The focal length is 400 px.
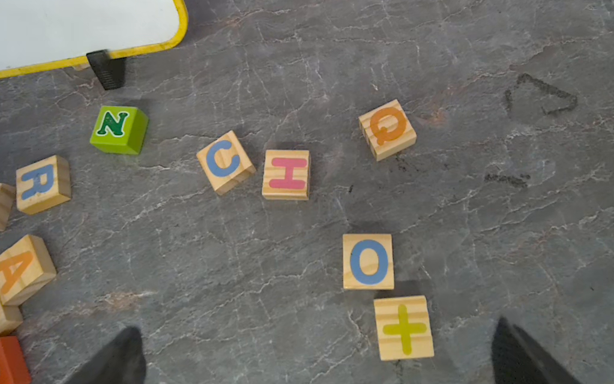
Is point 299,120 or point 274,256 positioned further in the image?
point 299,120

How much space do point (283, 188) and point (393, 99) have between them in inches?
4.03

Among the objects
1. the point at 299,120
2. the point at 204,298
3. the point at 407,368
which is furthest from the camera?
the point at 299,120

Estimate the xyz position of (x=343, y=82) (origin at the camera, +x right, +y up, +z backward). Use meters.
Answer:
(0.029, 0.080, -0.300)

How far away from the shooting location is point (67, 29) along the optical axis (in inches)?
11.33

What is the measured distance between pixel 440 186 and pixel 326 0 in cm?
17.0

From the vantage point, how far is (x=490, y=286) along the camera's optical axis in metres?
0.253

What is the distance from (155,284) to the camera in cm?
27.9

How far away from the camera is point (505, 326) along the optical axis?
9.5 centimetres

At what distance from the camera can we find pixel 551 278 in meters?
0.250

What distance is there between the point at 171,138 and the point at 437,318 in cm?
21.5

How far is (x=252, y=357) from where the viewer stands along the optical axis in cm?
26.0

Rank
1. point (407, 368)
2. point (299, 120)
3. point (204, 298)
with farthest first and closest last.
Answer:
point (299, 120) > point (204, 298) > point (407, 368)

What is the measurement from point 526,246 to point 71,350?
0.291m

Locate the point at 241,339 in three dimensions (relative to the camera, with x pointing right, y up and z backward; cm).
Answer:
(-3.9, -8.1, -26.4)

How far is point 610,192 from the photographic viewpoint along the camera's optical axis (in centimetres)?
25.8

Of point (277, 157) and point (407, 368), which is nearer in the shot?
point (407, 368)

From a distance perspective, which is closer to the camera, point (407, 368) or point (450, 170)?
point (407, 368)

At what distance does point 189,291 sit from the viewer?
0.275 meters

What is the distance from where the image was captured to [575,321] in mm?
243

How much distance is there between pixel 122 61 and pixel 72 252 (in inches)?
5.51

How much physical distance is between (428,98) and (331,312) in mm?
153

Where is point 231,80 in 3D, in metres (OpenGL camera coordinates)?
(-0.059, 0.084, -0.312)
